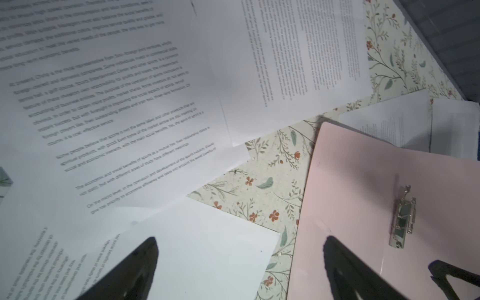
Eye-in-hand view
[request] If the right half of the photo were blacked out, could you still see the pale pink folder?
[A] no [B] yes
[reply] [A]
[request] Which side should I shove the pale pink folder from, right or left, so it slides out of the frame across the closer side edge?
[A] left [B] right
[reply] [A]
